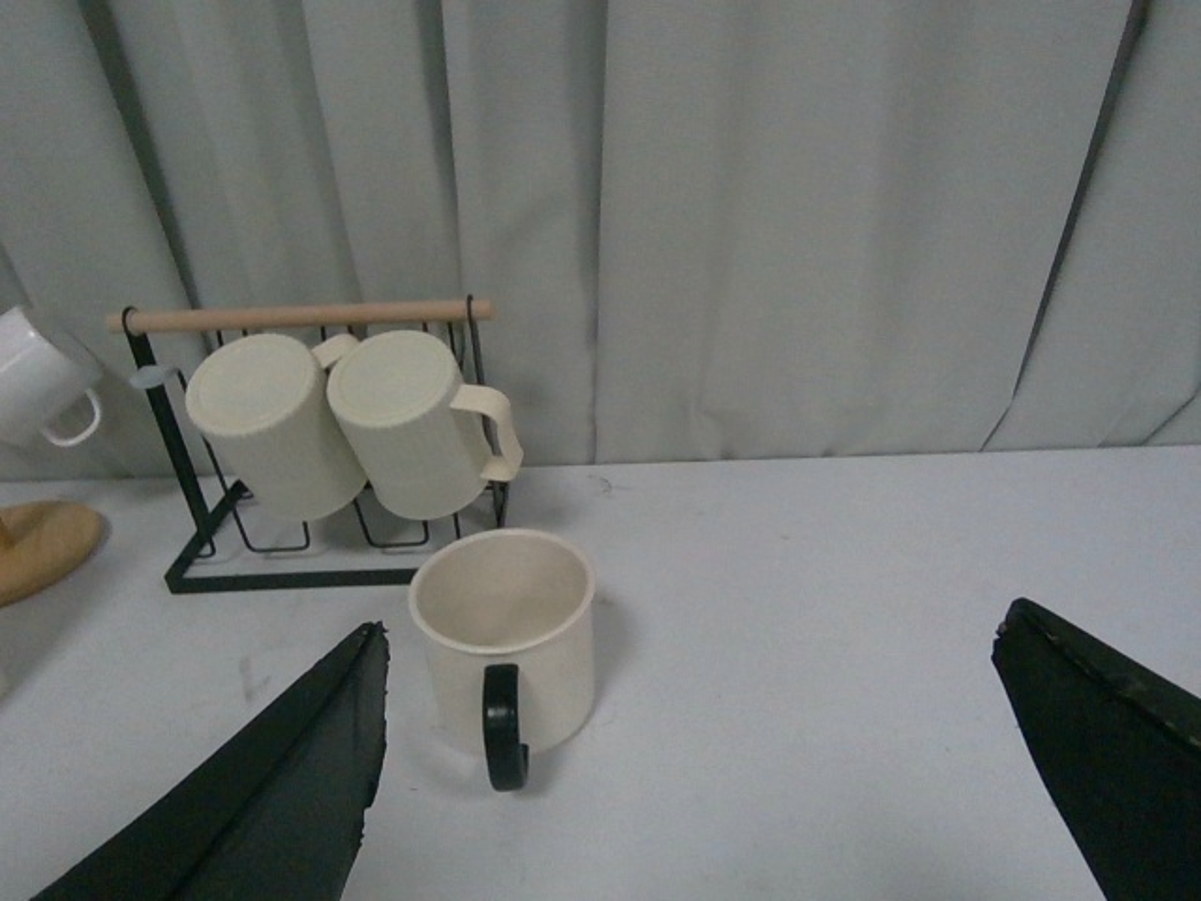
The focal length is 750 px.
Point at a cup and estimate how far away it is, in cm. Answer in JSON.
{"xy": [501, 599], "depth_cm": 43.7}
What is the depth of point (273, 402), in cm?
41.3
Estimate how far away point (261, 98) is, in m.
0.446
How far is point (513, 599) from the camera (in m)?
0.439
